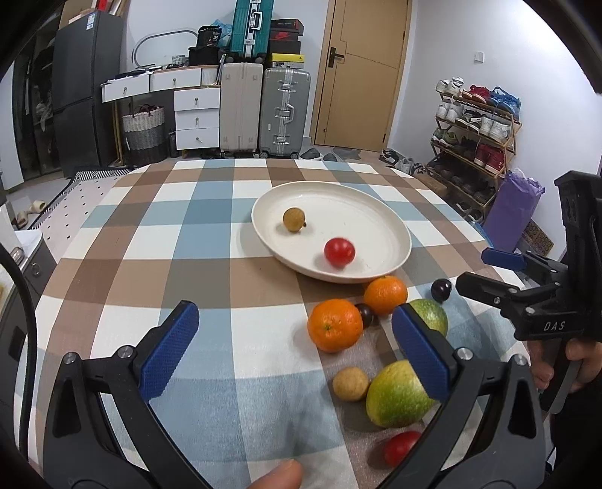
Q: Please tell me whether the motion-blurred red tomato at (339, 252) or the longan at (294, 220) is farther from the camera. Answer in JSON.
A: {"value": "longan"}
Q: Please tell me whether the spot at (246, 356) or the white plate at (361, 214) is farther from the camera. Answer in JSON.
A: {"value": "white plate at (361, 214)"}
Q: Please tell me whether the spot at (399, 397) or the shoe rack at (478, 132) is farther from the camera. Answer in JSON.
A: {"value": "shoe rack at (478, 132)"}
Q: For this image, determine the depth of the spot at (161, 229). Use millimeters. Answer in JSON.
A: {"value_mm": 276}
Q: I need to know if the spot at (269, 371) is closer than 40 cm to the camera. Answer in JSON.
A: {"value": true}
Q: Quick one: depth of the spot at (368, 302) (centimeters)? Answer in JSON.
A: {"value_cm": 20.1}
